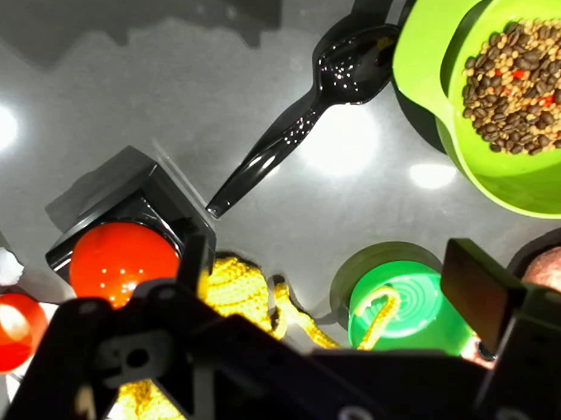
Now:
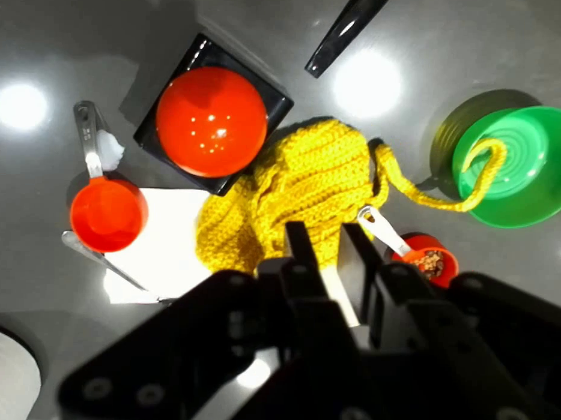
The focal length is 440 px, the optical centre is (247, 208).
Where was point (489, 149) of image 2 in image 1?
[384, 295]
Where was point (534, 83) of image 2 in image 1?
[430, 237]
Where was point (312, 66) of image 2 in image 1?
[212, 209]
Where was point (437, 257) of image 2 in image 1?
hidden
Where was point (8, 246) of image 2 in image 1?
out of view
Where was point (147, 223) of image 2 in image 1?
hidden
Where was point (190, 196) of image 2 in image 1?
hidden
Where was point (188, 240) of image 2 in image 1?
hidden
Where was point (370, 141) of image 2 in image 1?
[271, 278]
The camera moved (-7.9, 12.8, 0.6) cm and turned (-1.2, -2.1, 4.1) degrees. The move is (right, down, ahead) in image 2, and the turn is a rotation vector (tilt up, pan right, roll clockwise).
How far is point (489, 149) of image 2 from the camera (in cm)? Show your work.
In image 1: (384, 295)
Lens distortion: small
Without the rotation = (384, 295) rotated by (1.2, 2.1, -4.1) degrees = (407, 276)
Shift in y = 276 - 149 = 127 px
Pixels from centre = 276 - 208 = 68 px
Depth = (focal length * move down - pixels from centre * move ahead) / shift = (440 * 12.8 - 68 * 0.6) / 127 = (5632 - 40.8) / 127 = 5591.2 / 127 = 44.0 cm
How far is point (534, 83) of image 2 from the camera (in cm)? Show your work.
In image 1: (430, 237)
Lens distortion: small
Without the rotation = (430, 237) rotated by (1.2, 2.1, -4.1) degrees = (450, 214)
Shift in y = 214 - 83 = 131 px
Pixels from centre = 214 - 208 = 6 px
Depth = (focal length * move down - pixels from centre * move ahead) / shift = (440 * 12.8 - 6 * 0.6) / 131 = (5632 - 3.6) / 131 = 5628.4 / 131 = 43.0 cm
